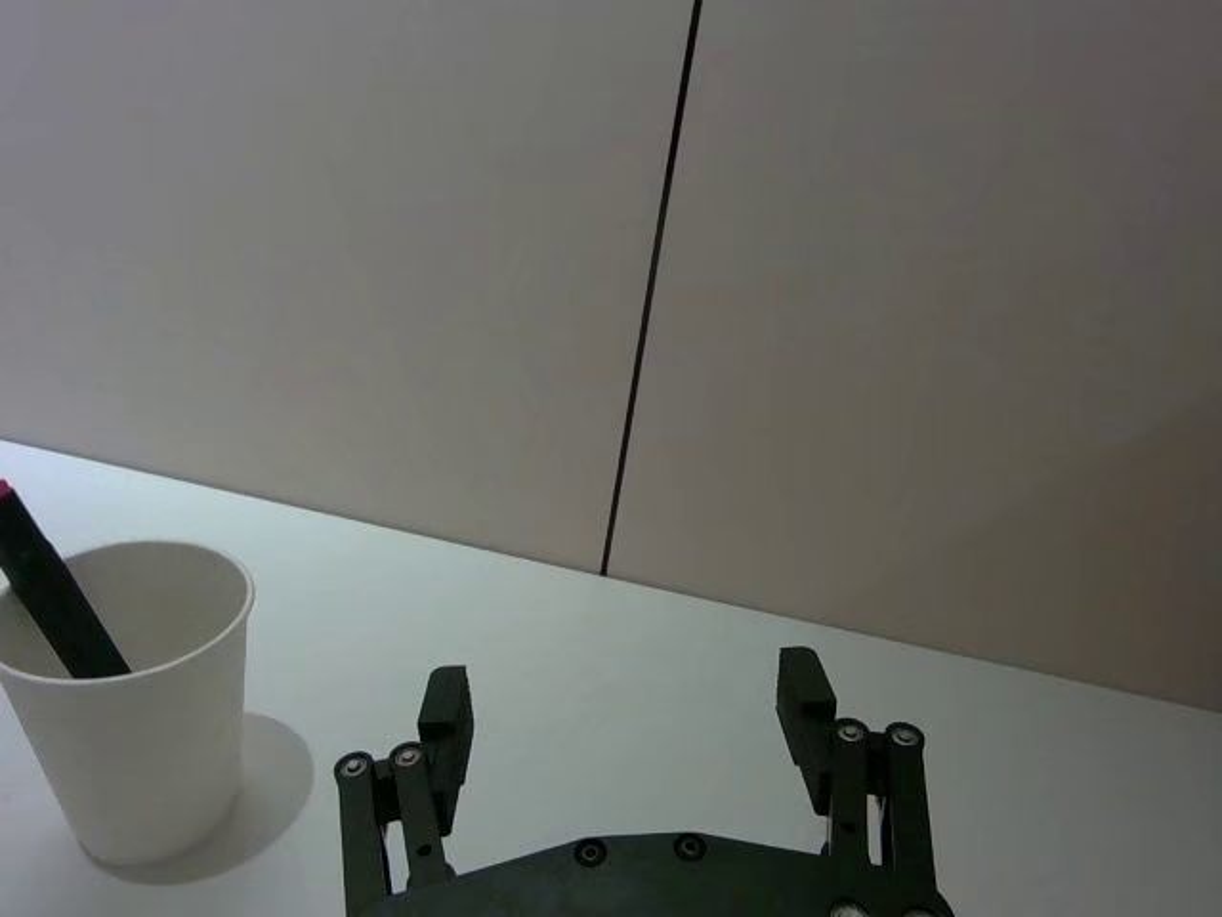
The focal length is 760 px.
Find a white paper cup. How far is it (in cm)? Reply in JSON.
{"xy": [138, 749], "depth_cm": 26.9}
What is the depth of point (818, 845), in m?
0.36
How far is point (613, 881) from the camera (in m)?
0.10
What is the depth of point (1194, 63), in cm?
33.4
